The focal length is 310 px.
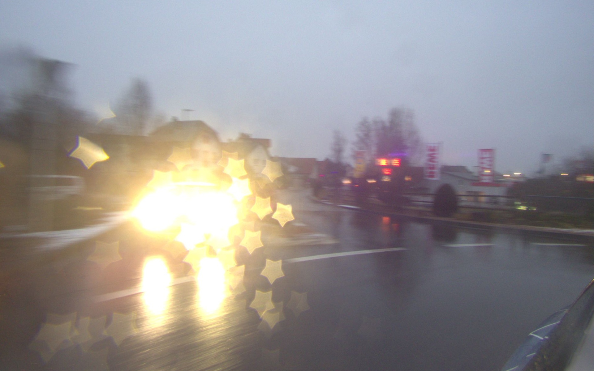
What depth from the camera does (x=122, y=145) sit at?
52.8 ft

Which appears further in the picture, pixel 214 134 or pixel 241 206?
pixel 214 134

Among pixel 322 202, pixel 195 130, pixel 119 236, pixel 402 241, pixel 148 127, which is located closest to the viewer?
pixel 119 236

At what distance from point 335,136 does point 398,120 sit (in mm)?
11069

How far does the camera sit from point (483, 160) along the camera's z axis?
35873 millimetres

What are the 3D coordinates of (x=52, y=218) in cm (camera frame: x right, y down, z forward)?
(-614, 89, 784)

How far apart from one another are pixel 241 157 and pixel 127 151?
4588 cm

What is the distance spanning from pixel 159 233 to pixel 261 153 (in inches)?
2343

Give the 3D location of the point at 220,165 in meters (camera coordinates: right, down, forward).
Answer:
(-12.41, -2.71, 52.31)

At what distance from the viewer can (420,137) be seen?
1656 centimetres

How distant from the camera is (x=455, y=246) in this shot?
49.0 feet

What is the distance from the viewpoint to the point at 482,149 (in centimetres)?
3599

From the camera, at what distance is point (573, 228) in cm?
1106

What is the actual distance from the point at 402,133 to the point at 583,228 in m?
8.81

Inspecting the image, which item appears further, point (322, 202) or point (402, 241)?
point (322, 202)

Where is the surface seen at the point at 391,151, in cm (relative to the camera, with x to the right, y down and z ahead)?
(585, -178, 1827)

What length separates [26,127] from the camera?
537 inches

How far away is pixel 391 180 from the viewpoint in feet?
57.6

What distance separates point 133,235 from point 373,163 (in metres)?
14.5

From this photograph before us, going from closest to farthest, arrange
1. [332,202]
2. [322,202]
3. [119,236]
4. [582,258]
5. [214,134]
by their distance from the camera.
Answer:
[119,236] < [582,258] < [332,202] < [322,202] < [214,134]

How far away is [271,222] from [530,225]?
963cm

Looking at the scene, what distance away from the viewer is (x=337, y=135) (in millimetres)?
28959

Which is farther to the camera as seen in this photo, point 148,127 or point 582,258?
point 148,127
